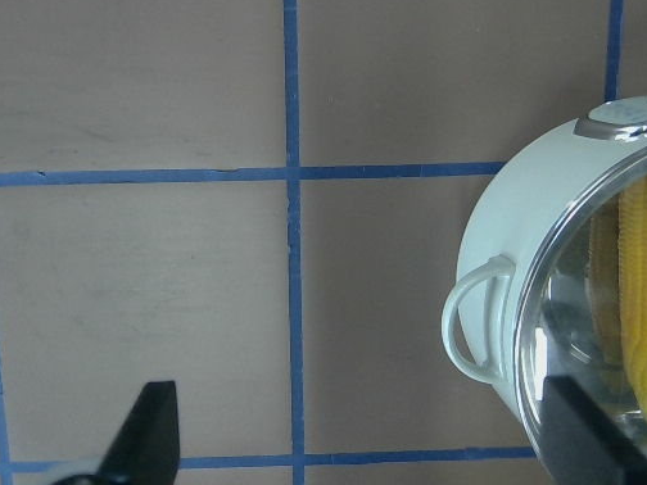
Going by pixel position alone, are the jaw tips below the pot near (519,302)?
Yes.
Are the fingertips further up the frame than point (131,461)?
Yes.
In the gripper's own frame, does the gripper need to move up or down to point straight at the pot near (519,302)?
Move the gripper down.
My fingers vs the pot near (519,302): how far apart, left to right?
Something like 0.104 meters to the right.
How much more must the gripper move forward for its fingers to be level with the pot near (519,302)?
Something like 0.164 meters.
